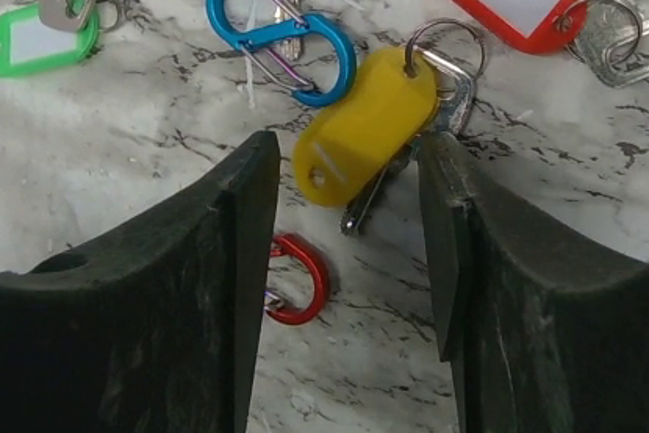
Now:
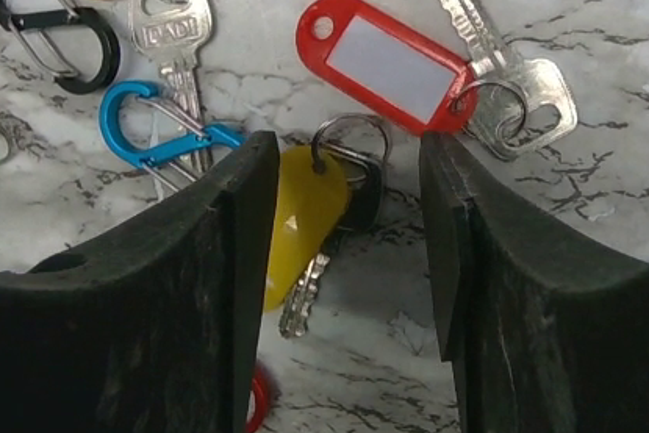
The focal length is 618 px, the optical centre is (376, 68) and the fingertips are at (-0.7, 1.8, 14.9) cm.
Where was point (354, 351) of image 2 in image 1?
[418, 260]
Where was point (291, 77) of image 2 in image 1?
out of view
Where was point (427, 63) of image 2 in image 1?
out of view
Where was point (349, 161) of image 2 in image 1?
[440, 71]
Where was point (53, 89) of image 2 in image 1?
out of view
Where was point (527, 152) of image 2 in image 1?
[635, 79]
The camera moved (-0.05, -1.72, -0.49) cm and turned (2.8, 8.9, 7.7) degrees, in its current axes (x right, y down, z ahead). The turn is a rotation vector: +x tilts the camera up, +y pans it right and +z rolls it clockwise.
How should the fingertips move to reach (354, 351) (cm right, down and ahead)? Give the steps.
Same point in image 1: (418, 260)
Lens distortion: small
With the camera's turn undone = (418, 260) rotated by (-2.8, -8.9, -7.7) degrees = (350, 292)
Disparity in y = 292 − 351 = -59 px
Pixels from centre = 292 − 68 = 224 px
Depth = (focal length × move down − pixels from centre × move ahead) ÷ disparity = (618 × (-1.72) − 224 × (-0.49)) ÷ (-59) = (-1062.96 − (-109.76)) ÷ (-59) = -953.2 ÷ (-59) = 16.2 cm
Right of the camera = (x − centre x) × depth ÷ focal length = (354 − 376) × 16.2 ÷ 618 = -0.6 cm
Down from the camera = (y − centre y) × depth ÷ focal length = (351 − 68) × 16.2 ÷ 618 = 7.4 cm
From the fingertips = (right, down, depth) − fingertips = (-0.6, 7.4, 16.2) − (-0.7, 1.8, 14.9) = (0.1, 5.6, 1.3) cm
Would closing now pinch that exact spot? no
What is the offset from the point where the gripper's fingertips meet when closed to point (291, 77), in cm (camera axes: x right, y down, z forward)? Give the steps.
Same point in image 1: out of view, so can't triangulate
Depth ≈ 16.0 cm
Right of the camera = (x − centre x) × depth ÷ focal length = (291 − 376) × 16.0 ÷ 618 = -2.2 cm
Down from the camera = (y − centre y) × depth ÷ focal length = (77 − 68) × 16.0 ÷ 618 = 0.2 cm
From the fingertips = (right, down, depth) − fingertips = (-2.2, 0.2, 16.0) − (-0.7, 1.8, 14.9) = (-1.5, -1.6, 1.1) cm
Would closing now pinch that exact spot? no
